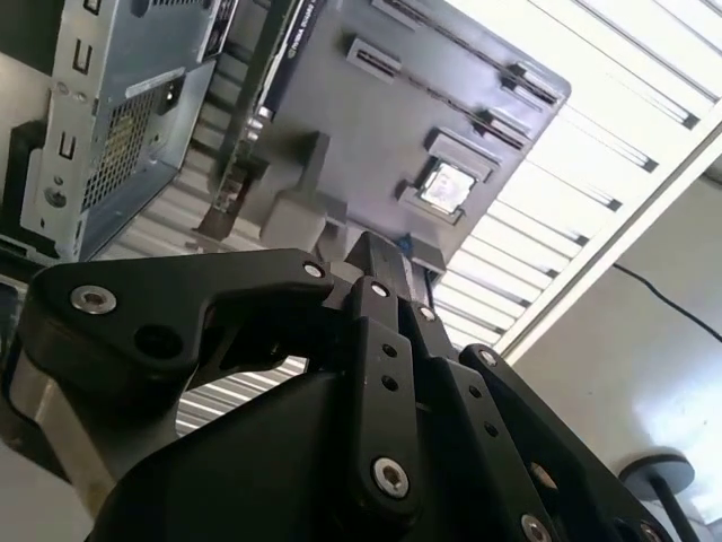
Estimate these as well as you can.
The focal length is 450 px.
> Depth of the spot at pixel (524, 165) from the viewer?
14.1 inches
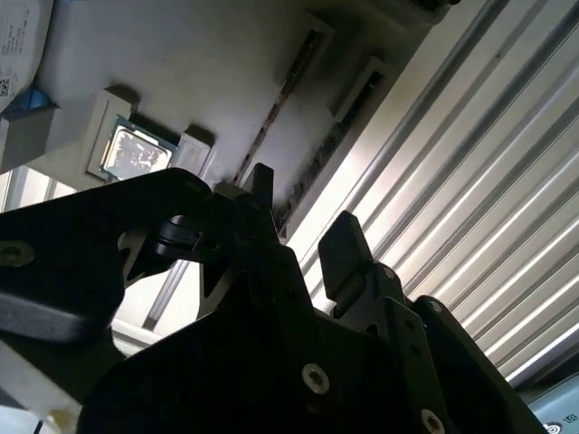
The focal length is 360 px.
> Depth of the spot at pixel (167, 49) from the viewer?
7.4 inches
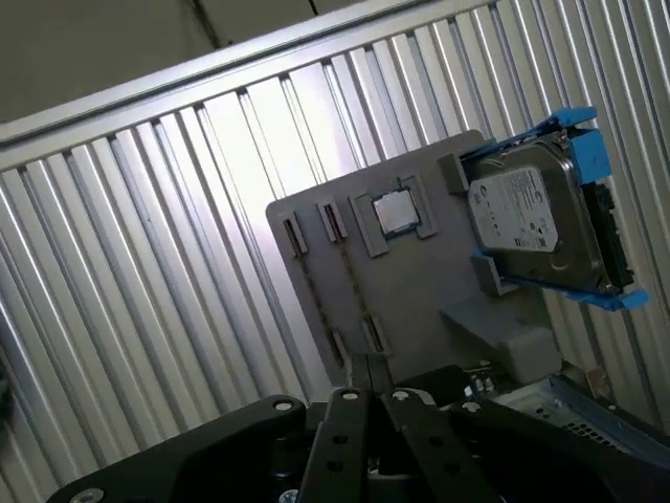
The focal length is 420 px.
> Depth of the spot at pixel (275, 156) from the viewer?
14.3 inches
